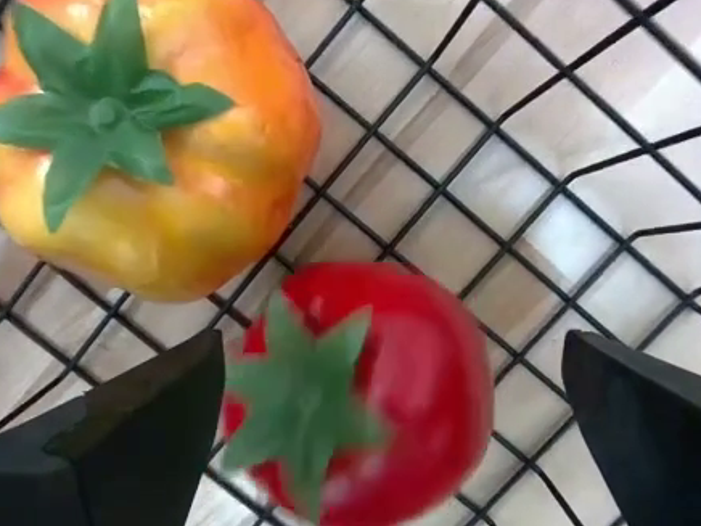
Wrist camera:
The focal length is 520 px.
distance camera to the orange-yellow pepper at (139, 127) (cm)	10.0
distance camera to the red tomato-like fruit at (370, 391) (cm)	11.4
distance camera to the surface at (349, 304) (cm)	12.1
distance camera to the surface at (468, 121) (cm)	16.3
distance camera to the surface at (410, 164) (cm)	16.4
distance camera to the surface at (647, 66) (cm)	16.0
